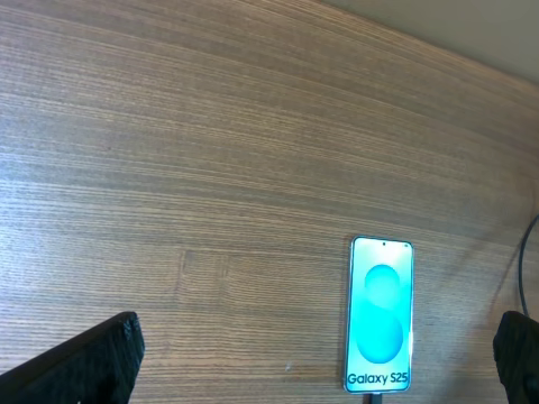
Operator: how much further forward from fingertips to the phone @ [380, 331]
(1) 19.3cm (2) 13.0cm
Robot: 1
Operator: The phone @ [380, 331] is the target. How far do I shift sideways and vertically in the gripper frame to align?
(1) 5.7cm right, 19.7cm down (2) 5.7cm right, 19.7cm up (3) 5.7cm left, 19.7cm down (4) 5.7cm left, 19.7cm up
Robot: 1
